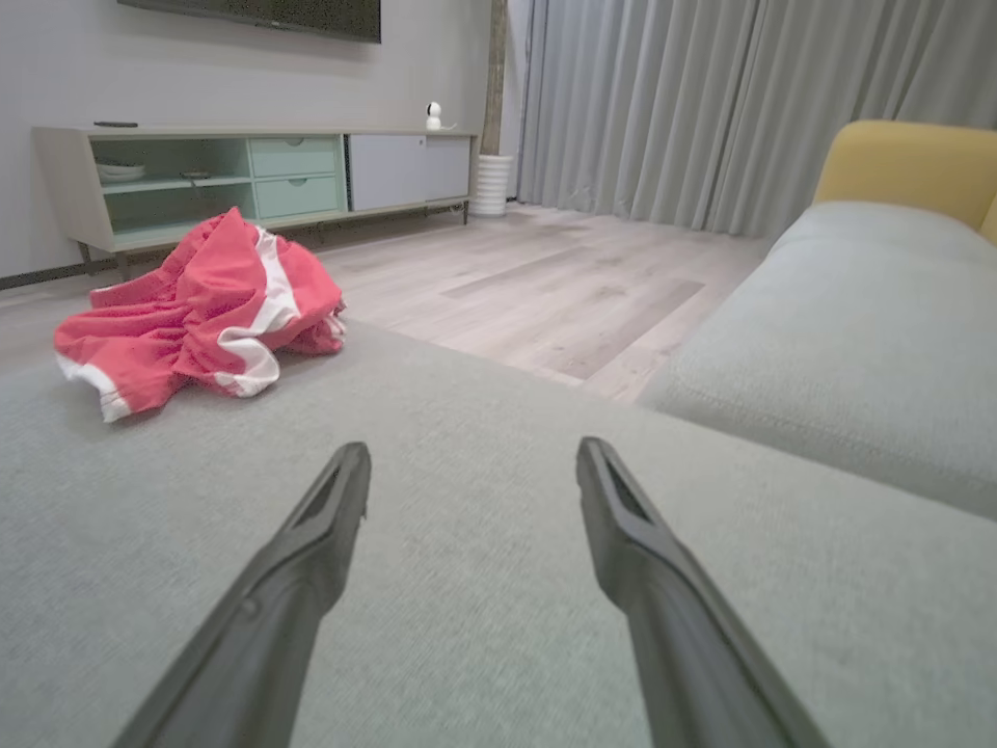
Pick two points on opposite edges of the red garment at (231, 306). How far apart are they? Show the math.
Physical size ≈ 21.0 cm
Edges: (88, 383), (318, 261)
Size in the image = √((318 - 88)² + (383 - 261)²) = 260 px
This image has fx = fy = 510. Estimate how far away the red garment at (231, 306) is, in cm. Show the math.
Distance from the camera = focal length × physical size / size in the image = 510 × 21.0 / 260 = 41.2 cm
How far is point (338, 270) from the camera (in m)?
2.095
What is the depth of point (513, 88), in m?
3.682
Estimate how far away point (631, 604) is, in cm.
7.9
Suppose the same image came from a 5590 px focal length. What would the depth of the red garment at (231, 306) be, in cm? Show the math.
Distance from the camera = focal length × physical size / size in the image = 5590 × 21.0 / 260 = 451.5 cm
